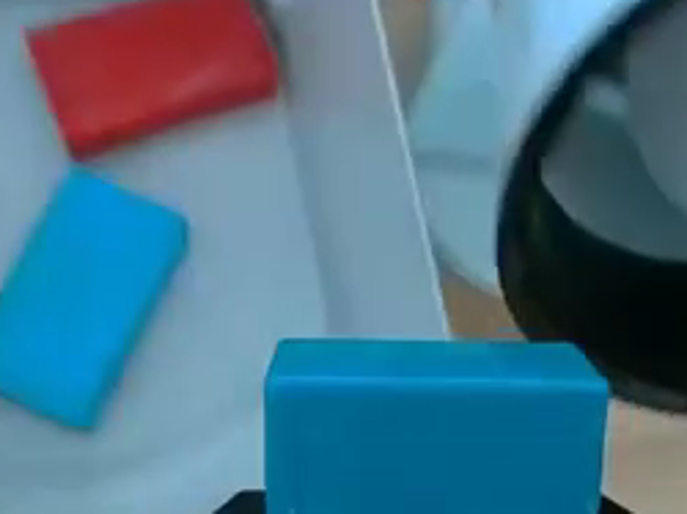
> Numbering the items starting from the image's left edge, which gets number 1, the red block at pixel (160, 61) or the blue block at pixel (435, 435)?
the red block
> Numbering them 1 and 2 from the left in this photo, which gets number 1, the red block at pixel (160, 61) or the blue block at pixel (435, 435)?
the red block
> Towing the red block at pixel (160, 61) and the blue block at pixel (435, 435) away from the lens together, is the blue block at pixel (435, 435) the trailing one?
yes
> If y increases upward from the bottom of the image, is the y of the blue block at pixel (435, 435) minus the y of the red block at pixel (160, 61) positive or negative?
negative
